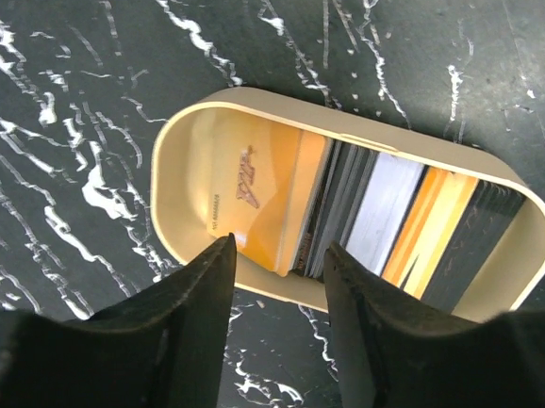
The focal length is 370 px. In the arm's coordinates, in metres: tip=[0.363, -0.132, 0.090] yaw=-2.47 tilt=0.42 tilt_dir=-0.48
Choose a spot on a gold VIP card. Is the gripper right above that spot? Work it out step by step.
Gold VIP card: at (265, 175)
Going straight down, the gripper lands at: (294, 196)
Error right in the image ≈ -0.015 m
Error up in the image ≈ 0.008 m
Image right, in the arm's axes = (cos(yaw), sin(yaw)) = (cos(-2.47), sin(-2.47)) = (-0.783, -0.622)
Image up, in the arm's axes = (-sin(yaw), cos(yaw)) = (0.622, -0.783)
Move = error right × image right + error up × image up = -0.015 × (-0.783, -0.622) + 0.008 × (0.622, -0.783) = (0.017, 0.003) m
New position = tip + move = (0.363, -0.132) + (0.017, 0.003) = (0.380, -0.129) m
Length of the move = √(0.017² + 0.003²) = 0.017 m
Lined up (within 0.02 m)? 0.017 < 0.02, so yes
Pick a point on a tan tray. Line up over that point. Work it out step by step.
Tan tray: at (522, 255)
Going straight down, the gripper lands at: (294, 196)
Error right in the image ≈ 0.112 m
Error up in the image ≈ -0.021 m
Image right, in the arm's axes = (cos(yaw), sin(yaw)) = (cos(-2.47), sin(-2.47)) = (-0.783, -0.622)
Image up, in the arm's axes = (-sin(yaw), cos(yaw)) = (0.622, -0.783)
Move = error right × image right + error up × image up = 0.112 × (-0.783, -0.622) + (-0.021) × (0.622, -0.783) = (-0.101, -0.053) m
New position = tip + move = (0.363, -0.132) + (-0.101, -0.053) = (0.262, -0.185) m
Length of the move = √((-0.101)² + (-0.053)²) = 0.114 m
Lined up to begin with (within 0.02 m)? 0.114 ≥ 0.02, so no
